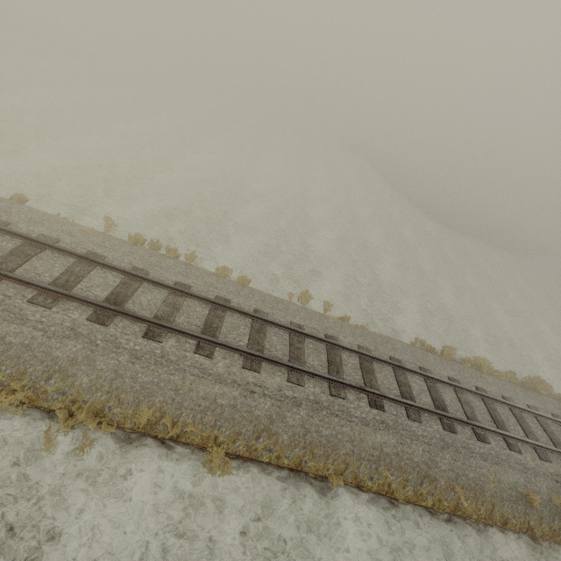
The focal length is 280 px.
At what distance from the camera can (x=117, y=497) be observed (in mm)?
5789

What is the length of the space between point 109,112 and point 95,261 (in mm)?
19581

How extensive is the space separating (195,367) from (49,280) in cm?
467

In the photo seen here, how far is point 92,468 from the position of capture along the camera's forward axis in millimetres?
5969

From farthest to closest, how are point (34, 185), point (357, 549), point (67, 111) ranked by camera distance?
point (67, 111), point (34, 185), point (357, 549)

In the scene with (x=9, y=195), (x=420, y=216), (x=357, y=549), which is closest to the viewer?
(x=357, y=549)

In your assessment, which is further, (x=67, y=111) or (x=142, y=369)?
(x=67, y=111)

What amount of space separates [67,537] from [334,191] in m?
29.5

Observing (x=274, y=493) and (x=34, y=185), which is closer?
(x=274, y=493)

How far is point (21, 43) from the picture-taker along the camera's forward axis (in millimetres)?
25094

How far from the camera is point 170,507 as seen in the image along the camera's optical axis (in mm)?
5992

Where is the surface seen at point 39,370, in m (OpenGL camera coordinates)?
(-5.36, -1.99, -6.22)

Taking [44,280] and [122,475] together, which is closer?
[122,475]

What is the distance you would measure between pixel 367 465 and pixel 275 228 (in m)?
13.2

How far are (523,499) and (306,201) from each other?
68.4 ft

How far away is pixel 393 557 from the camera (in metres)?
6.87

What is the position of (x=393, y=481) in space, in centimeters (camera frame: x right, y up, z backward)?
(313, -559, -779)

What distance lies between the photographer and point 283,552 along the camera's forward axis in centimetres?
615

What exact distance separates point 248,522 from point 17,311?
7354mm

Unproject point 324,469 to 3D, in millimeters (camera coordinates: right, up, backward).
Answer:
(1172, -5001, -7426)

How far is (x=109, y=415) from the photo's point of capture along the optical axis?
6.43m
